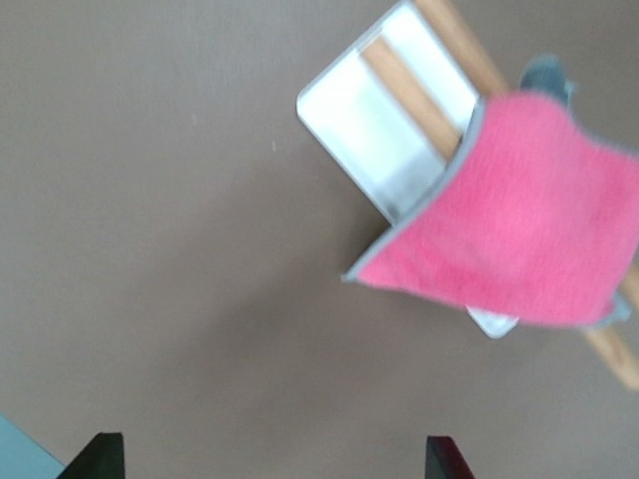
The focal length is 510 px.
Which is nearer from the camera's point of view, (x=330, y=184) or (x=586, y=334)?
(x=586, y=334)

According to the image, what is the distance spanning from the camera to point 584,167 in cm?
25.7

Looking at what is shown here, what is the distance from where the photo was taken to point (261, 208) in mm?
361

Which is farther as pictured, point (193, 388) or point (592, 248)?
point (193, 388)

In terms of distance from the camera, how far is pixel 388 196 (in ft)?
1.200

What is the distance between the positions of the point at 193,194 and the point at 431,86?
180 millimetres

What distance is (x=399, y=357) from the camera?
400mm

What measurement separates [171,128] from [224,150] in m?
0.038

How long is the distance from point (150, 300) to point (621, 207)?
30.1 centimetres

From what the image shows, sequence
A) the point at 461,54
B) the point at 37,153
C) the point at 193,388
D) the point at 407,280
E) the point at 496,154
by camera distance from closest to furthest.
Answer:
the point at 496,154, the point at 461,54, the point at 407,280, the point at 37,153, the point at 193,388

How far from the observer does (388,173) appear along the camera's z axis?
363 millimetres

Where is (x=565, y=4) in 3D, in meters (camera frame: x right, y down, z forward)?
(0.170, -0.162, 0.356)

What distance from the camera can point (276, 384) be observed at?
393mm

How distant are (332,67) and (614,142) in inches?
8.61

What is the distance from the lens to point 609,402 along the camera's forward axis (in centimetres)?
43.6

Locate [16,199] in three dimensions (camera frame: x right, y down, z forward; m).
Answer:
(-0.205, -0.027, 0.340)

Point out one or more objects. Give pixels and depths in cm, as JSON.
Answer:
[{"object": "rods", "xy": [443, 16], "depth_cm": 25.1}, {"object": "towel", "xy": [517, 226], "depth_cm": 24.0}]

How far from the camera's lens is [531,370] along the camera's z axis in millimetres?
418
